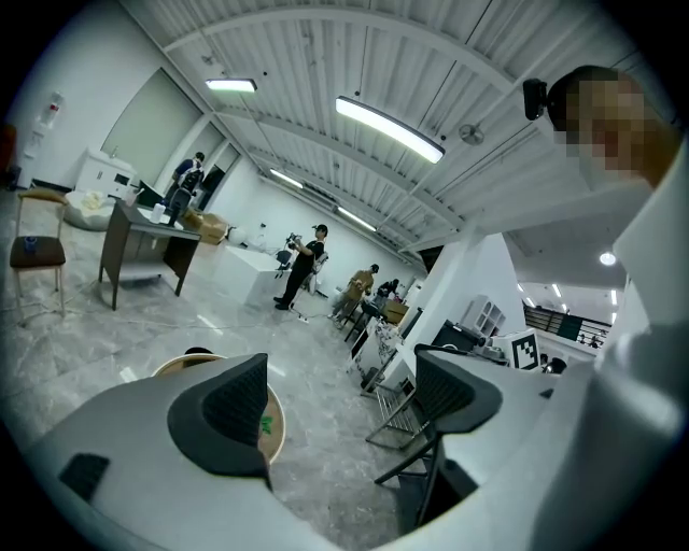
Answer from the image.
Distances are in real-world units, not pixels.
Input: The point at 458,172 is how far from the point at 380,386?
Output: About 9.3 ft.
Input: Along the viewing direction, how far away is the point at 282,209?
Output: About 17.6 ft.
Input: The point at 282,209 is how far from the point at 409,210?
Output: About 14.2 ft.
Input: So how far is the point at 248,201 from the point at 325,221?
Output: About 10.4 ft.
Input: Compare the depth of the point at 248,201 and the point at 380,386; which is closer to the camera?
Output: The point at 380,386.
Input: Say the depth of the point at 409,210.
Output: About 10.4 ft.
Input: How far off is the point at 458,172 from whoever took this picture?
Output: About 5.2 ft.
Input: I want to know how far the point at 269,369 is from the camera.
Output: About 4.5 ft.
